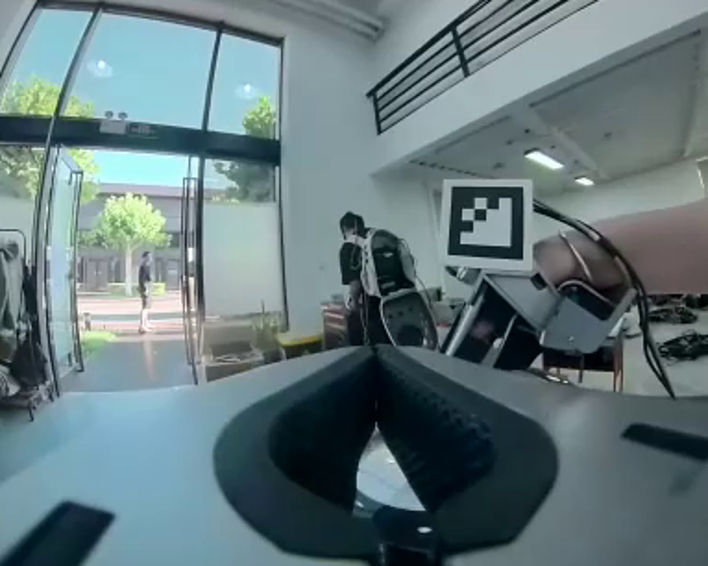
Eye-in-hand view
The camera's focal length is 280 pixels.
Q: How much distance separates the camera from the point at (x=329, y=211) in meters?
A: 3.90 m
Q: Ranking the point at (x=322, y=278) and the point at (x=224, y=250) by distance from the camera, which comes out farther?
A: the point at (x=322, y=278)
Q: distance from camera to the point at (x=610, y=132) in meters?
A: 3.13 m
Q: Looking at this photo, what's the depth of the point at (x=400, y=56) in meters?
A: 3.52 m
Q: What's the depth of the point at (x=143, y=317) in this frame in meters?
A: 3.18 m
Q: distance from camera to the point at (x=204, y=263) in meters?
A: 3.24 m
